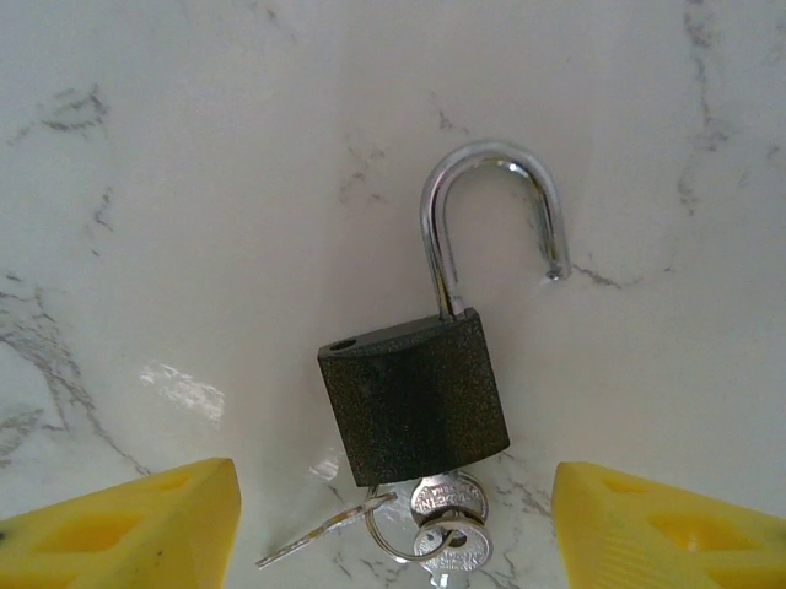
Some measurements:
[request] Could the fingertips reach the key at (448,500) only by traveling more than 3 centimeters in a straight line?
[reply] no
[request] Moving the key at (448,500) toward the small black padlock at (414,399): up or down, as seen in the picture?
[reply] up
